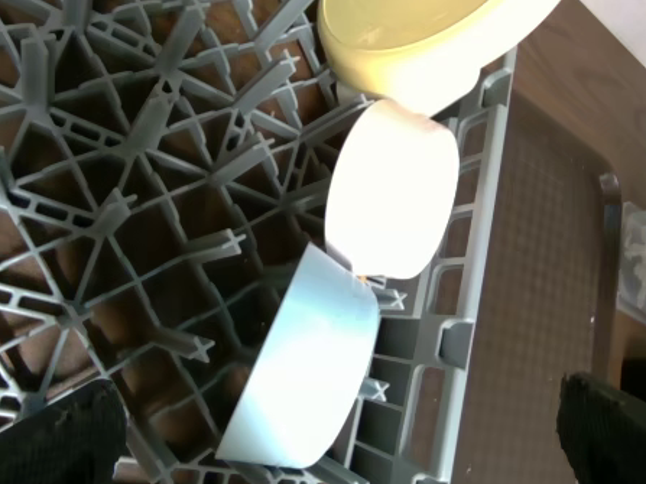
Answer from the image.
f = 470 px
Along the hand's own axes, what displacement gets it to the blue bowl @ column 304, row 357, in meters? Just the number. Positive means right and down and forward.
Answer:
-0.013, 0.065, 0.088
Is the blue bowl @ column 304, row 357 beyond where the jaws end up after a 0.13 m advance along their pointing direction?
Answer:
no
